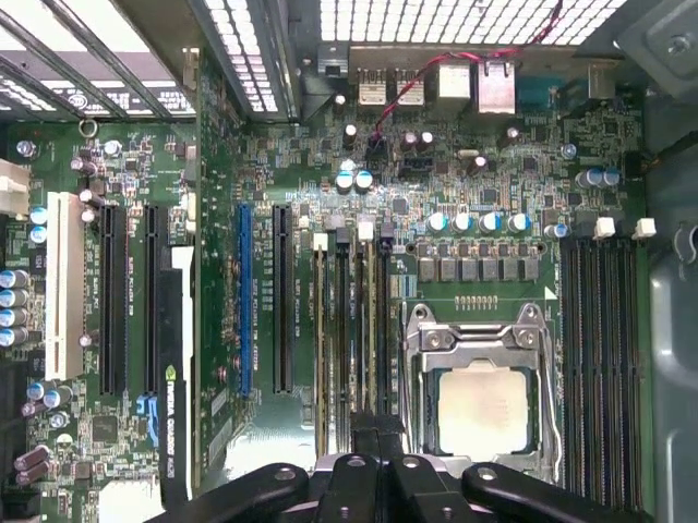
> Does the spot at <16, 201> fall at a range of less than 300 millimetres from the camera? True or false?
true
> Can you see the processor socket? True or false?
true
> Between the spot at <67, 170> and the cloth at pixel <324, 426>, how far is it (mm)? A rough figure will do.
no cloth in this image
